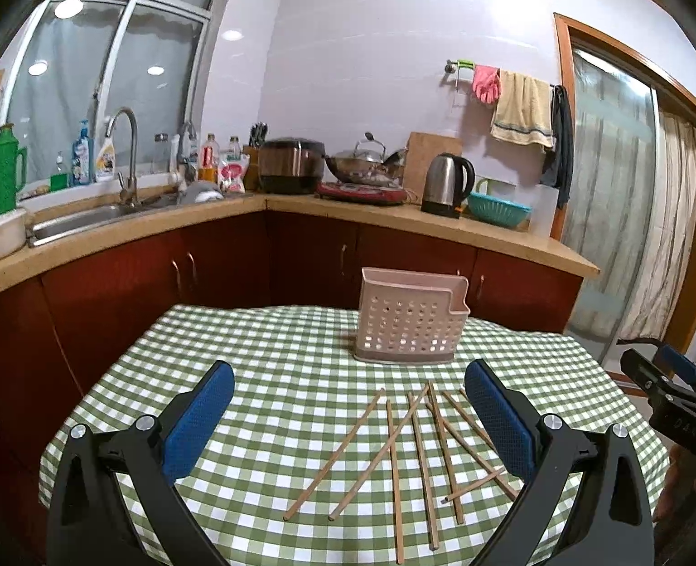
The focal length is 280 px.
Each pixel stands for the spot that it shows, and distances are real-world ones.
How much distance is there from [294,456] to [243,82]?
1.754 meters

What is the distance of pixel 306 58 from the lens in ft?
4.018

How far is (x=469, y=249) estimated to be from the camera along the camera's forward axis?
0.738 meters

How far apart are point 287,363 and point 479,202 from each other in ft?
2.950

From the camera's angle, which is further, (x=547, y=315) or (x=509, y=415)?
(x=547, y=315)

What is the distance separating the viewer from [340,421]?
0.333 metres

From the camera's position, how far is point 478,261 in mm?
738

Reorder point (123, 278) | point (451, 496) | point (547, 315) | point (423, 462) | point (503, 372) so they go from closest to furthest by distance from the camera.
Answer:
point (451, 496)
point (423, 462)
point (503, 372)
point (123, 278)
point (547, 315)

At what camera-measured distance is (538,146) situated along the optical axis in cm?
96.0

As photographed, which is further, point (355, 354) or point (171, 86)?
point (171, 86)

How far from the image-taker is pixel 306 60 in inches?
48.31

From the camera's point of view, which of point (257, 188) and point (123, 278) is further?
point (257, 188)

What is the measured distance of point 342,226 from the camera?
0.868m

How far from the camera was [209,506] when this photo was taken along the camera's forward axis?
18.6 cm

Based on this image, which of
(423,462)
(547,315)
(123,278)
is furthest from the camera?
(547,315)

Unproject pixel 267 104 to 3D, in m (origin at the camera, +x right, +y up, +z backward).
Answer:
(-0.493, 1.089, -1.404)

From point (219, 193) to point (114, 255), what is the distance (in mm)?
516

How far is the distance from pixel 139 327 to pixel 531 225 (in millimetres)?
1370

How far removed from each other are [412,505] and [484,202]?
39.09 inches

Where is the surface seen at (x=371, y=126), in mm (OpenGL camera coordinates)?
(118, 786, -1243)

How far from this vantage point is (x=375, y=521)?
20.2cm

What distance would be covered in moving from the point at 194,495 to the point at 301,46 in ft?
6.281

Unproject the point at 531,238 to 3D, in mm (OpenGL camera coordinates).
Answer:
(639, 156, -813)
